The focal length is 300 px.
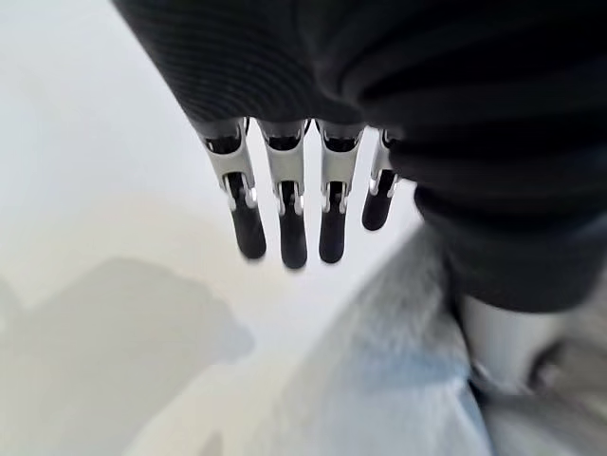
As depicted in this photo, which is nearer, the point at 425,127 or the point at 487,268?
the point at 425,127

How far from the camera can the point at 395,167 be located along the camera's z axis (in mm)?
73

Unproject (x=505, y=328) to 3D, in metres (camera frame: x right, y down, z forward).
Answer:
(0.068, 0.029, 0.104)

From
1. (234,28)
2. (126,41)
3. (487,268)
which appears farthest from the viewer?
(126,41)

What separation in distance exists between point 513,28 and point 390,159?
35 mm

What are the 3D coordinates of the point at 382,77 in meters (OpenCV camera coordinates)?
(0.014, -0.031, 0.056)

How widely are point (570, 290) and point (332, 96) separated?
0.083 meters

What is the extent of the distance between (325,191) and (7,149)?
276 millimetres

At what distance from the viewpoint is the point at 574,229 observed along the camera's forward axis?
6.4cm

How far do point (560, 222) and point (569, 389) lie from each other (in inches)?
3.78

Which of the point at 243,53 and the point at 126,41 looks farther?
the point at 126,41

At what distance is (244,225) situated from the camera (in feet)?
0.480

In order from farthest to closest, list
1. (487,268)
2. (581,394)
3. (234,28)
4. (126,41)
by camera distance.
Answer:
1. (126,41)
2. (581,394)
3. (487,268)
4. (234,28)

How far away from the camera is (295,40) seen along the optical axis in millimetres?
59

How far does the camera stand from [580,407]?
11.4 cm

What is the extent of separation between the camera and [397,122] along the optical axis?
0.060 m

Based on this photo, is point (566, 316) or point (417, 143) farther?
point (566, 316)

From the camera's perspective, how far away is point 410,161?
0.068 metres

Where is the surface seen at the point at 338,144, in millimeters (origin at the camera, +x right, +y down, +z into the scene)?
(12, -41, 122)

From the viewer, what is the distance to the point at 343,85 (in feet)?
0.199

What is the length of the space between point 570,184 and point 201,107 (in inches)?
3.29

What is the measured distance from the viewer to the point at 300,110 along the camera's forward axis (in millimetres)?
77

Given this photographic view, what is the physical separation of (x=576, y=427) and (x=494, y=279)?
0.080 metres
